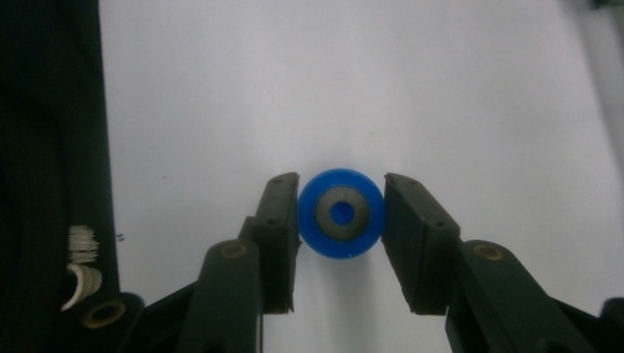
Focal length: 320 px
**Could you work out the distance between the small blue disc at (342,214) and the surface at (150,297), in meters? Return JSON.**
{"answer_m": 0.09}

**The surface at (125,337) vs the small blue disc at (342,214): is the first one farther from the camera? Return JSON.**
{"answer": false}

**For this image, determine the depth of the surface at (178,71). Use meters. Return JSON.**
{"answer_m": 0.14}

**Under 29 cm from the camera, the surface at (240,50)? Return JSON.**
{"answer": true}

